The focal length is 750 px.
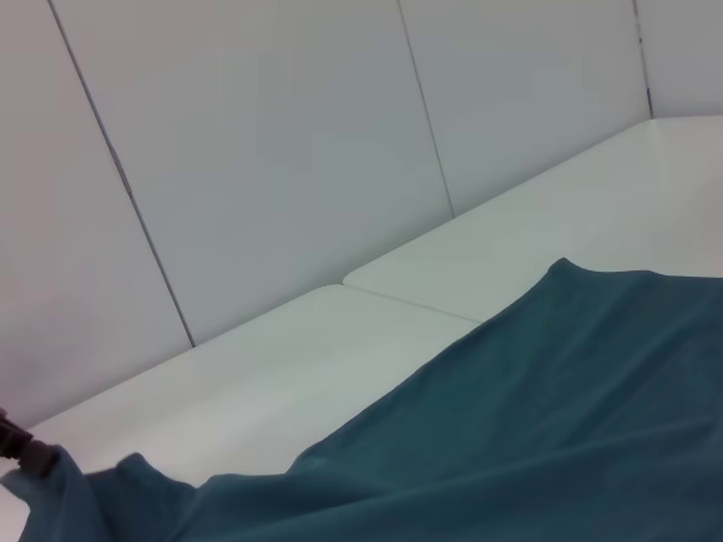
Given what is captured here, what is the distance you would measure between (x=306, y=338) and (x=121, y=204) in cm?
23.4

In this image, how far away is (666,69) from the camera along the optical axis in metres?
1.11

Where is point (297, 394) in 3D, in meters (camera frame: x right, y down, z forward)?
(-0.055, 0.105, 0.644)

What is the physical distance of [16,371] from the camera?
2.501ft

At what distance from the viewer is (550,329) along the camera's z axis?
606 millimetres

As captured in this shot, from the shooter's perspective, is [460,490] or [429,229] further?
[429,229]

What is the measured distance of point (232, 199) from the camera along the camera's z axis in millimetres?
846

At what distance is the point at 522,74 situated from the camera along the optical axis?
1.03 metres

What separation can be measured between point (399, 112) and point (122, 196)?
1.153 feet

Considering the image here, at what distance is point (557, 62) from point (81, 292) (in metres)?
0.70

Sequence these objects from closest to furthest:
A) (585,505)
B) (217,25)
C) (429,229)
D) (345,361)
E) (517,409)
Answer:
1. (585,505)
2. (517,409)
3. (345,361)
4. (217,25)
5. (429,229)

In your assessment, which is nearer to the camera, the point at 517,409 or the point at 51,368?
the point at 517,409

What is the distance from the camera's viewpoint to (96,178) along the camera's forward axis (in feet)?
2.52

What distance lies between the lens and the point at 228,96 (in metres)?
0.82

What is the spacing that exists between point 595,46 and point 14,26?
761 mm

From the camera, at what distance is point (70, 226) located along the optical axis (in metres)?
0.76

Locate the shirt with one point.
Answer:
(536,410)

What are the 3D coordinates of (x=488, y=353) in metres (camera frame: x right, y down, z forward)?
(0.101, 0.066, 0.602)
